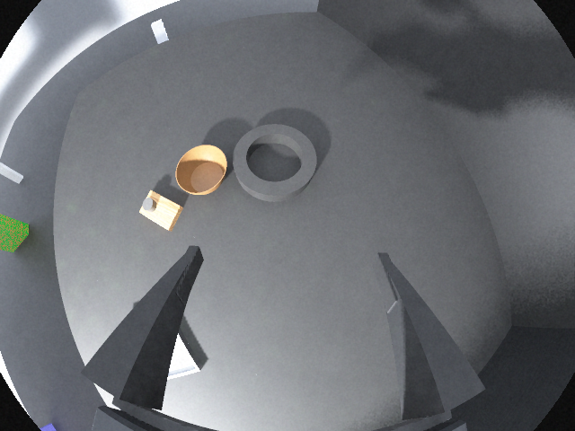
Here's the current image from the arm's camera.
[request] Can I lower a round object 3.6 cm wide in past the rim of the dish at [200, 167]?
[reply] yep
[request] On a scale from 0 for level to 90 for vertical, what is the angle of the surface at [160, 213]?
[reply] roughly 1 degree
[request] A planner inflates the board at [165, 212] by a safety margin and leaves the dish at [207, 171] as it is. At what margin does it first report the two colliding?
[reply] roughly 2.3 cm
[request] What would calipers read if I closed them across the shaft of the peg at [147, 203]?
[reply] roughly 1.9 cm
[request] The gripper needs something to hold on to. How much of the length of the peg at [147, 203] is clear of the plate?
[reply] roughly 1.1 cm
